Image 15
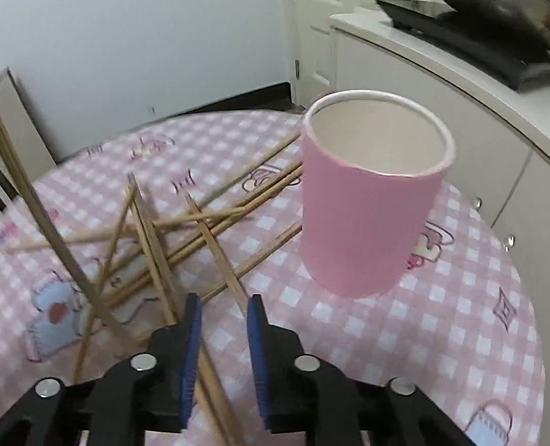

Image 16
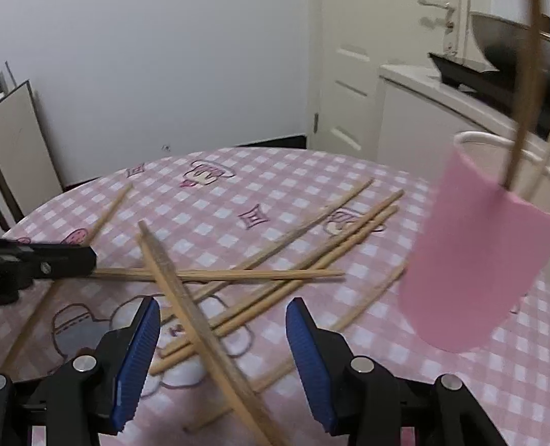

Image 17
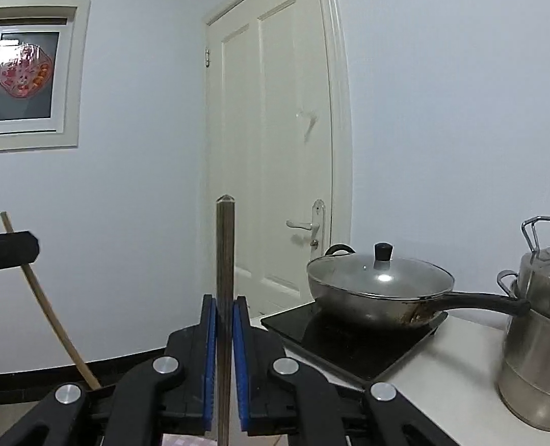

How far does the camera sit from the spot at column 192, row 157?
The camera is 166.2 centimetres from the spot at column 192, row 157.
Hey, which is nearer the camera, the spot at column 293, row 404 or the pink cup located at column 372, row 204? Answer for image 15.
Should be the spot at column 293, row 404.
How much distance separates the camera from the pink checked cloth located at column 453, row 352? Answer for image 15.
About 17.4 centimetres.
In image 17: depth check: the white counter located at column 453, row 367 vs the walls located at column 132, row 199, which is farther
My answer is the walls.
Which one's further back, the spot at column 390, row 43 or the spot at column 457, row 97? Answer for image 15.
The spot at column 390, row 43 is further away.
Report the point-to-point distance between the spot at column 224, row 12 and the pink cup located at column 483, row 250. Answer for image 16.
My estimate is 148.5 centimetres.
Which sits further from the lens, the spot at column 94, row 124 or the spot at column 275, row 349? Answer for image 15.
The spot at column 94, row 124 is the more distant one.
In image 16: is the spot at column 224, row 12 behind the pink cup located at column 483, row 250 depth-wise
Yes
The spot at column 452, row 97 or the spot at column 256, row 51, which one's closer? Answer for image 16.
Should be the spot at column 452, row 97.
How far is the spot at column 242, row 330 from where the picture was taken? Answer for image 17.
Maybe 9.7 centimetres.
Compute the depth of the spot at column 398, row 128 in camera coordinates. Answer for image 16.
Depth: 50.1 centimetres.
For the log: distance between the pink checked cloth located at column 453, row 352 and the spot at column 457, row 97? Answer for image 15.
29.9 centimetres or so.
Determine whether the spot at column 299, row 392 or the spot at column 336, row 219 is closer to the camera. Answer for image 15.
Closer: the spot at column 299, row 392
